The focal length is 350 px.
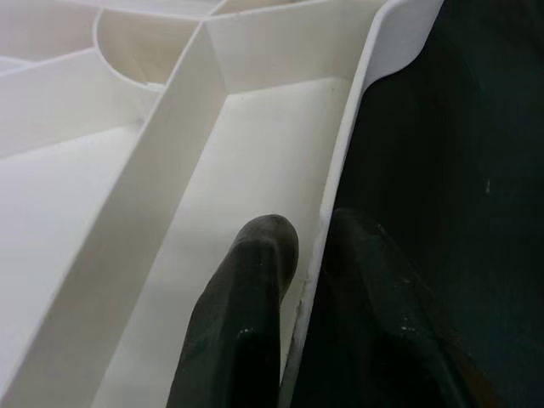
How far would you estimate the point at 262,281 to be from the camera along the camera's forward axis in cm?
6.5

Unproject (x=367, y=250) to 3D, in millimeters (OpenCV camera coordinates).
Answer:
(19, 10, 69)

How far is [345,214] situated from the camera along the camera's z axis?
84 mm

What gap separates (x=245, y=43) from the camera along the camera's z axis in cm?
16.4

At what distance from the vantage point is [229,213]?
145 millimetres

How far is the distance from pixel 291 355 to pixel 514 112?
0.450ft

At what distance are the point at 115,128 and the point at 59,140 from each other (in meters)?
0.037

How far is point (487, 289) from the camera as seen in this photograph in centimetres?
11.0

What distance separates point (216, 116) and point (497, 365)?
15.1cm

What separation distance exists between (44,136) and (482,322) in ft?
0.739

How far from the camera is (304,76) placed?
6.62 inches

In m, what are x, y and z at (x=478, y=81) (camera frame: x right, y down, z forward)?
(0.091, -0.054, 0.152)

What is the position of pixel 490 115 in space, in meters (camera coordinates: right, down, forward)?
(0.091, -0.036, 0.142)

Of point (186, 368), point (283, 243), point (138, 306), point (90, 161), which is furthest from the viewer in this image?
point (90, 161)

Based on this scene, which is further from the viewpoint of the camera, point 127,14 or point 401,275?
point 127,14

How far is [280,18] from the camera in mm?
154

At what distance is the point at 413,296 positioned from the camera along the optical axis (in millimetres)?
60

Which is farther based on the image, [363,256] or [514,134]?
[514,134]

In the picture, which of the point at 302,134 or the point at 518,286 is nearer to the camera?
the point at 518,286

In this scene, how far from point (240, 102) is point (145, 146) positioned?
6.3 cm

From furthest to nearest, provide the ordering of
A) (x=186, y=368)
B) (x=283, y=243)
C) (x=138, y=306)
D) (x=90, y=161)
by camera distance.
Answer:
(x=90, y=161) > (x=138, y=306) > (x=283, y=243) > (x=186, y=368)

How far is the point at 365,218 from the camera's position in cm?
8.1

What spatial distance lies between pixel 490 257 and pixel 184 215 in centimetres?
11.7
